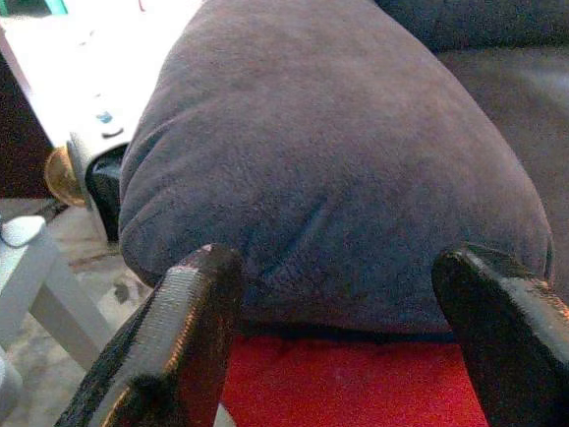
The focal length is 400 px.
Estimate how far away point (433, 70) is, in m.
0.273
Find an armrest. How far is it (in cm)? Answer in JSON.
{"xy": [548, 382], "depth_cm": 6.0}
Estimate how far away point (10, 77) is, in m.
0.803
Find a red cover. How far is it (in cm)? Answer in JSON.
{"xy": [325, 405], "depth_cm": 21.8}
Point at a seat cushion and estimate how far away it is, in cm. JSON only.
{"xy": [306, 140], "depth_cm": 18.2}
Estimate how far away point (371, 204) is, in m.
0.180
